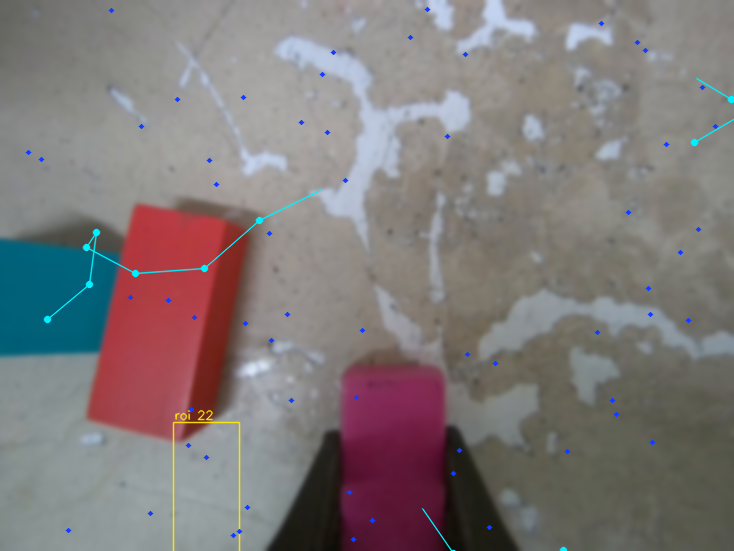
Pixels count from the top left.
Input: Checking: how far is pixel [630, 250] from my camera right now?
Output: 0.097 metres
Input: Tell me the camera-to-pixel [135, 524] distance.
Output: 0.105 metres
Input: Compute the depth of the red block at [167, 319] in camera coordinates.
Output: 0.092 metres
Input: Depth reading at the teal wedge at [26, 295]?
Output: 0.093 metres
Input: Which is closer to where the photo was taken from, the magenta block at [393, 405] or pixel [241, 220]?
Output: The magenta block at [393, 405]
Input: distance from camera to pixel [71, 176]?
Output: 0.115 metres
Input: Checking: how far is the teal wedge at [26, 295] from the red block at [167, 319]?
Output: 0.039 metres
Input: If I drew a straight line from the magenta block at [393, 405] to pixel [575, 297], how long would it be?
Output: 0.067 metres
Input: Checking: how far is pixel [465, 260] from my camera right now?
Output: 0.101 metres
